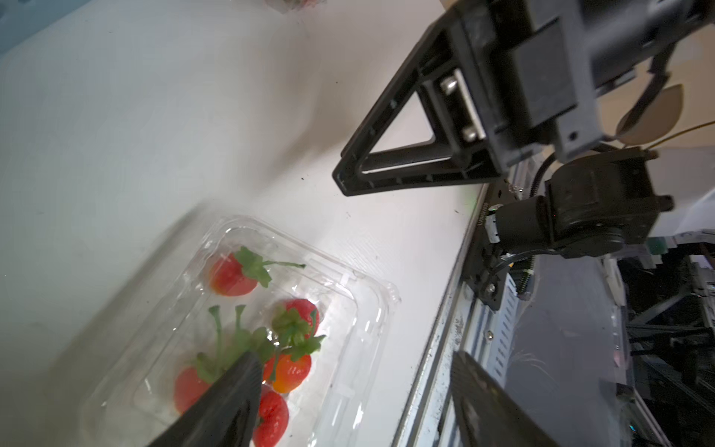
distance from camera to pixel (252,278), in cm? Answer in JSON.
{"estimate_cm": 16.1}

How far into the scene is the white table at (154,116), counting from the camera, in cm? Answer in JSON.
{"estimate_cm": 14.8}

The white table at (154,116) to pixel (252,278), how far, in cm? Answer in JSON.
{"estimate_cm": 10.8}

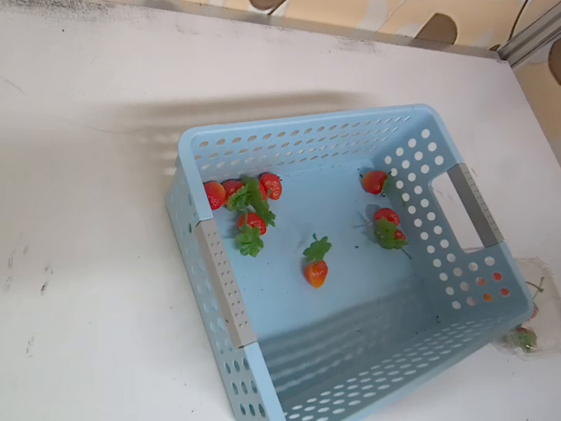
distance from camera to pixel (419,250), in cm? Answer in JSON.
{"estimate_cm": 45.7}

How far into the scene is pixel (241,92), counting from the camera, in cm? Answer in JSON.
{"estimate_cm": 43.9}

Pixel (533,84) to pixel (241,92), how far, in cm? Answer in JSON.
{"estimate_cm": 61.6}

